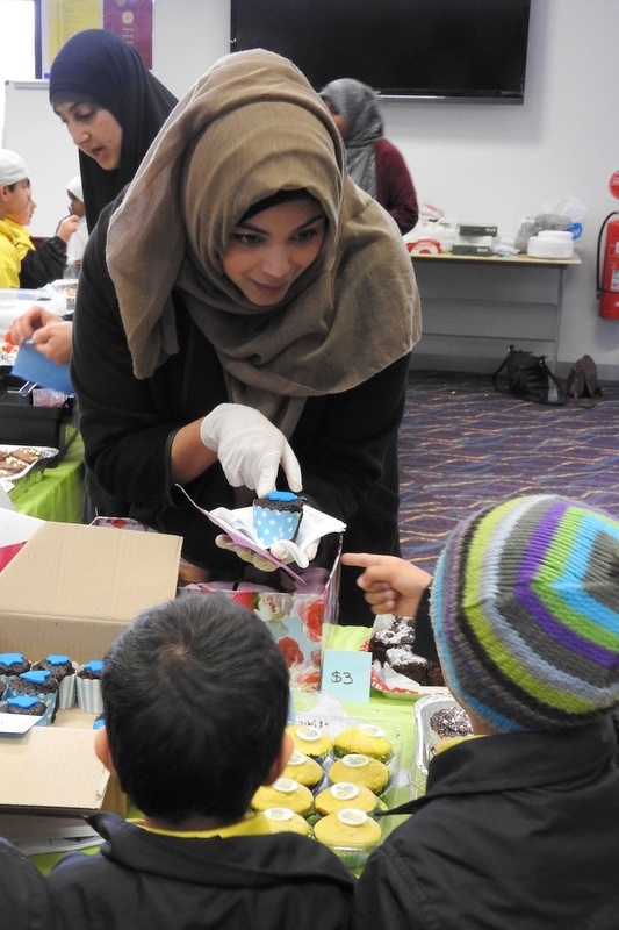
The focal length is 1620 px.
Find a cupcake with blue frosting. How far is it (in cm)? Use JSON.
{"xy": [276, 516], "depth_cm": 204.1}
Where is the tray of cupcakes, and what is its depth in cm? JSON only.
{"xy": [338, 785], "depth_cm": 186.5}
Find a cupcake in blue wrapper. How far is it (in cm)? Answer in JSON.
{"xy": [90, 686], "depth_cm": 196.1}
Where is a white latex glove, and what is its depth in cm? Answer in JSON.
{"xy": [250, 448], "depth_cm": 209.1}
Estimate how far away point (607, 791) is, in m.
1.58
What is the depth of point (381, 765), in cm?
190.6
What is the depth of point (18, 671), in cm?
196.2
